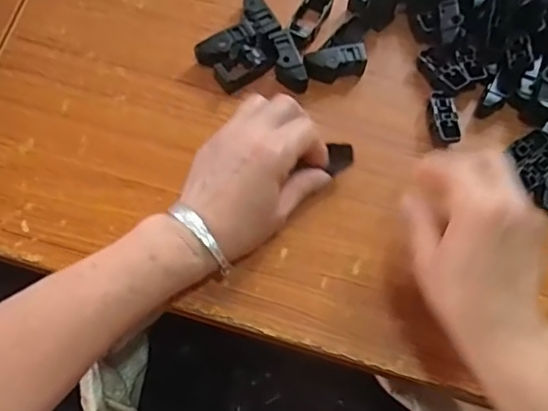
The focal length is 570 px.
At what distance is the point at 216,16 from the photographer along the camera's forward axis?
51.6 centimetres

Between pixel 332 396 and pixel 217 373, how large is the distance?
11.9 cm

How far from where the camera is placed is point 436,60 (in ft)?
1.59

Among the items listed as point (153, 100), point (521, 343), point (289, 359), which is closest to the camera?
point (521, 343)

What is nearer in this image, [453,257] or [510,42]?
[453,257]

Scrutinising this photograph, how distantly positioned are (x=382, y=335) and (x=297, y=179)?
131 mm

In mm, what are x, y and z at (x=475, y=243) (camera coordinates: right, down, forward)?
(117, 23, 332)

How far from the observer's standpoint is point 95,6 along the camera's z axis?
51.0 centimetres

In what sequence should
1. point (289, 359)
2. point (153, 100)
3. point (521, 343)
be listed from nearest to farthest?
1. point (521, 343)
2. point (153, 100)
3. point (289, 359)

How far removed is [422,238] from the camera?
0.37m

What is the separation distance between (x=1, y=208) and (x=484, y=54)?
0.41 m

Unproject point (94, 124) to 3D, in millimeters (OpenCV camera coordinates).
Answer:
(-147, -65, 471)

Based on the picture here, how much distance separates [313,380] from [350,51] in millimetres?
298

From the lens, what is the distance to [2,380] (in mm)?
316

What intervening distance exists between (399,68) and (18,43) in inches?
12.72

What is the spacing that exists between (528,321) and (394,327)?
0.11 metres

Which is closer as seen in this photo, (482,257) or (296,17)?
(482,257)

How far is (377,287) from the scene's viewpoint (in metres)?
0.43

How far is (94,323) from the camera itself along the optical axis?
34.6cm

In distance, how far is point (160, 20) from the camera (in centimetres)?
51.2

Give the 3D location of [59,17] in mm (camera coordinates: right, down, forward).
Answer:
(-183, -158, 502)

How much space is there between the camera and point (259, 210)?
1.288ft
